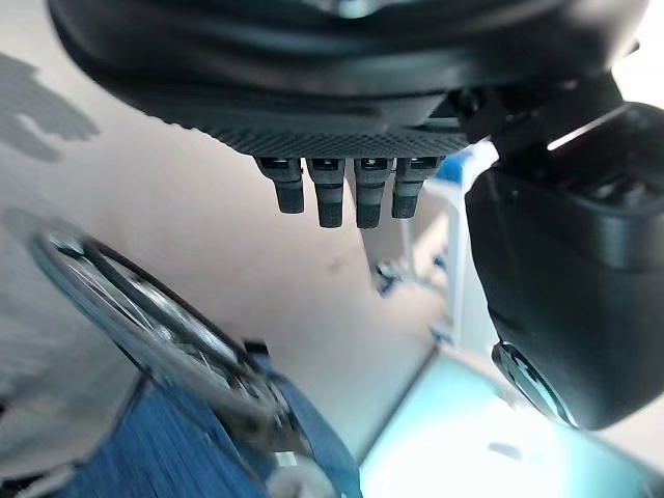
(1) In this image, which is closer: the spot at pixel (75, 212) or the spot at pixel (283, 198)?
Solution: The spot at pixel (283, 198)
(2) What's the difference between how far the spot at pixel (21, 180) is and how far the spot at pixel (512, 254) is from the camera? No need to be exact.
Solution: Approximately 0.44 m
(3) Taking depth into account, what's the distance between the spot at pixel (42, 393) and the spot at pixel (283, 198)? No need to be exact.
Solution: Approximately 0.82 m
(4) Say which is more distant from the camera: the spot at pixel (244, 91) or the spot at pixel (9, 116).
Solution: The spot at pixel (9, 116)
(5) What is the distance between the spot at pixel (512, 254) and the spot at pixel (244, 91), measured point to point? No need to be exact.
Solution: Approximately 0.06 m
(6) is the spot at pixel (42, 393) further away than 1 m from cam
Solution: No
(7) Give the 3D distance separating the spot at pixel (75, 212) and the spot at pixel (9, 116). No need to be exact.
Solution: Approximately 0.17 m
